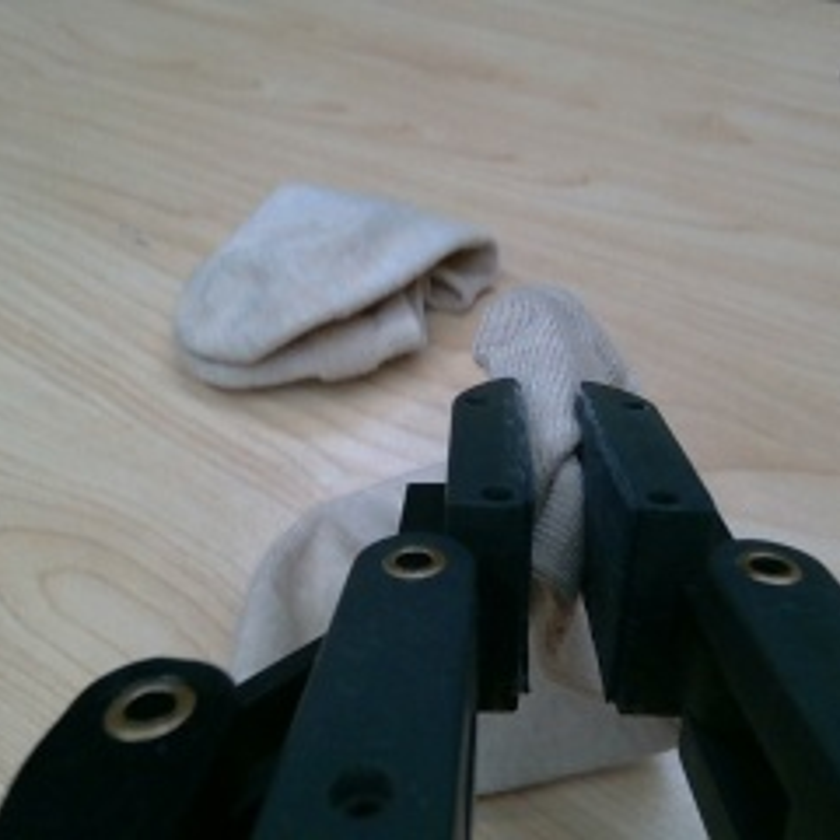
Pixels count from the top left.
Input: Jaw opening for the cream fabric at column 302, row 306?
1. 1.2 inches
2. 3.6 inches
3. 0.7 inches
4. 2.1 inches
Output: 2
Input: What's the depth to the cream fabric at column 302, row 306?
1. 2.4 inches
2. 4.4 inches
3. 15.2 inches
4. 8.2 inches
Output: 4
